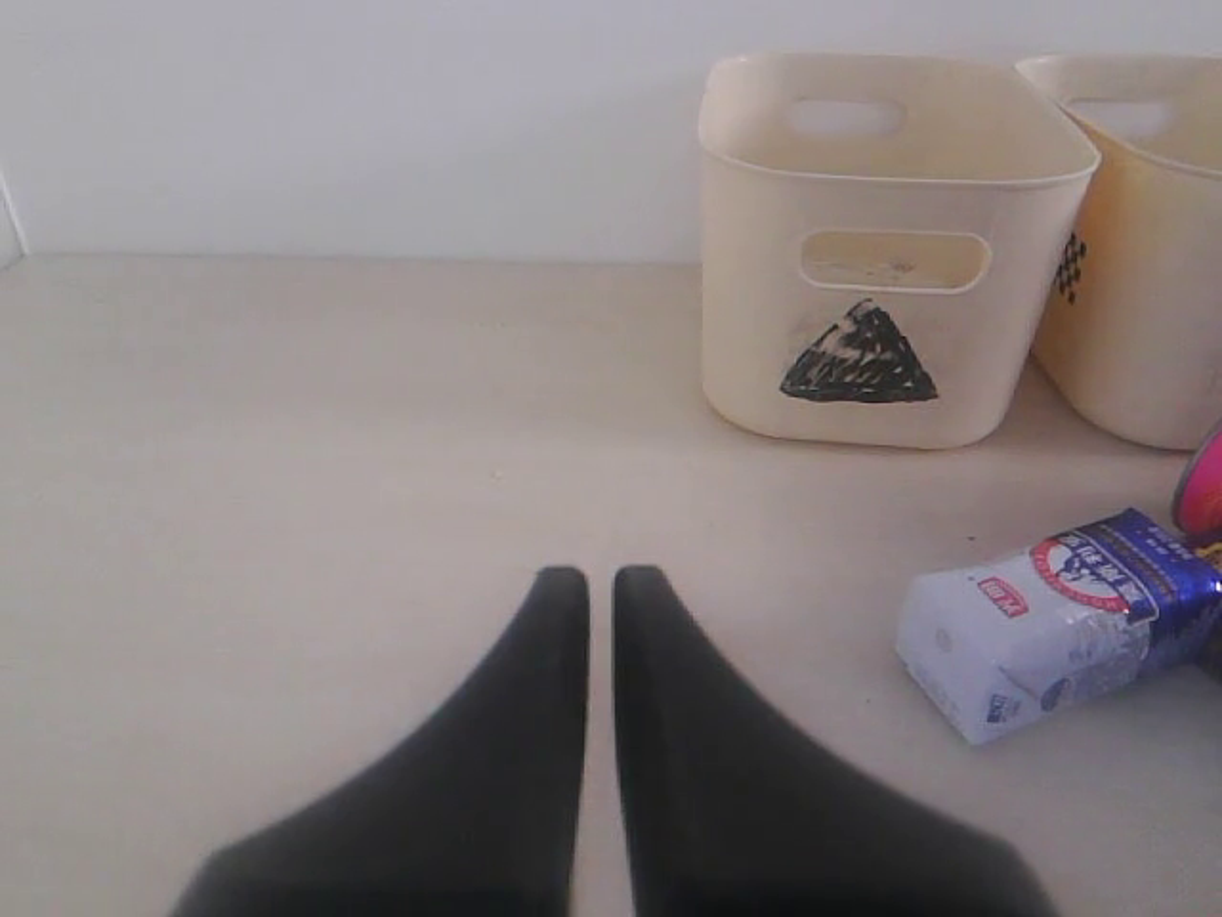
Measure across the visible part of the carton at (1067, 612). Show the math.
Physical span ≈ 11.5 cm
Endpoints: (912, 677), (1206, 556)
Apparent span = √((1206 - 912)² + (677 - 556)²) = 318 px
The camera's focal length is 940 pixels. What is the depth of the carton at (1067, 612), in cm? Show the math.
Distance = focal length · physical span / apparent span = 940 · 11.5 / 318 = 34.0 cm
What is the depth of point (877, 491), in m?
0.462
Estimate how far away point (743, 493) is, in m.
0.460
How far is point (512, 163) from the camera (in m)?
0.654
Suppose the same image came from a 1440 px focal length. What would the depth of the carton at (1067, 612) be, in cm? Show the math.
Distance = focal length · physical span / apparent span = 1440 · 11.5 / 318 = 52.1 cm
